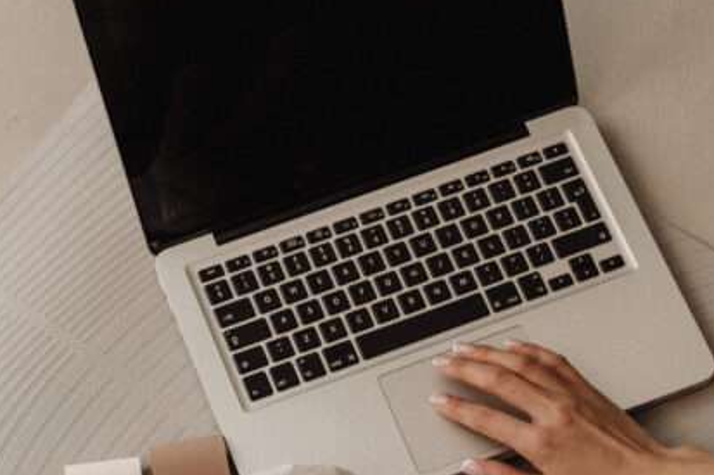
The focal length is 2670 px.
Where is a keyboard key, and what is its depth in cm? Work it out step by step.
Position in the image: (422, 327)
Endpoints: (360, 349), (486, 301)
Size in pixels = √((486 − 360)² + (349 − 301)²) = 135 px
Physical size ≈ 9.1 cm
Distance from the camera = focal length × physical size ÷ size in pixels = 2670 × 9.1 ÷ 135 = 180.0 cm
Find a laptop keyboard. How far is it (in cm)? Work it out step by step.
Position in the image: (408, 272)
Endpoints: (223, 335), (595, 204)
Size in pixels = √((595 − 223)² + (335 − 204)²) = 394 px
Physical size ≈ 26.9 cm
Distance from the camera = focal length × physical size ÷ size in pixels = 2670 × 26.9 ÷ 394 = 182.3 cm
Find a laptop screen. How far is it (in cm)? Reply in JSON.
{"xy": [331, 38], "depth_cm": 177.3}
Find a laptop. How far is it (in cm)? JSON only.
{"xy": [374, 159], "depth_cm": 183.5}
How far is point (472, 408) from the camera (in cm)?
178.7
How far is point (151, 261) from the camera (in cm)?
187.3
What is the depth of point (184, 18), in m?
1.738
